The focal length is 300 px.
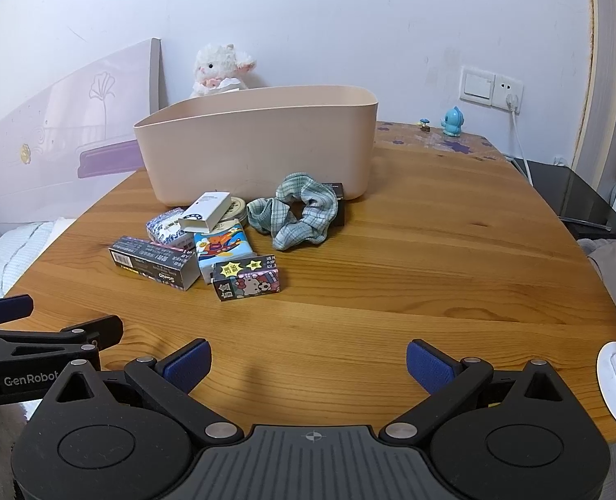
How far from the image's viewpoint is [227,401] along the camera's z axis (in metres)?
0.167

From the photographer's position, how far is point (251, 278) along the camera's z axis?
22.9 cm

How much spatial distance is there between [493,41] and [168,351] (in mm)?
857

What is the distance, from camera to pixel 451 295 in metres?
0.232

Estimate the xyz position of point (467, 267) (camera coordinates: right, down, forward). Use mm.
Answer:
(149, 14, 259)

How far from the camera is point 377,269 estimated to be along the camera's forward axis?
0.857 feet

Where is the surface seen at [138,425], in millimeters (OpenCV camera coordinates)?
(-37, 37, 51)

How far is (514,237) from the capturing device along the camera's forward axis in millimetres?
299

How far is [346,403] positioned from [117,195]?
0.477m

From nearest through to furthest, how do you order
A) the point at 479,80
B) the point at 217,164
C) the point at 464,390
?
the point at 464,390 < the point at 217,164 < the point at 479,80

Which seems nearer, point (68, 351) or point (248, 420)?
point (68, 351)

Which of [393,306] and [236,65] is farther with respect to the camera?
[236,65]

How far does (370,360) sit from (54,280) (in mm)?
351

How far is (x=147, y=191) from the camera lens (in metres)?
0.432

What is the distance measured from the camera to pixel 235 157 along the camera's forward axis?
309 mm

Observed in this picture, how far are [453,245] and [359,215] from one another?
109 mm

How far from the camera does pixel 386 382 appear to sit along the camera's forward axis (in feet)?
0.573
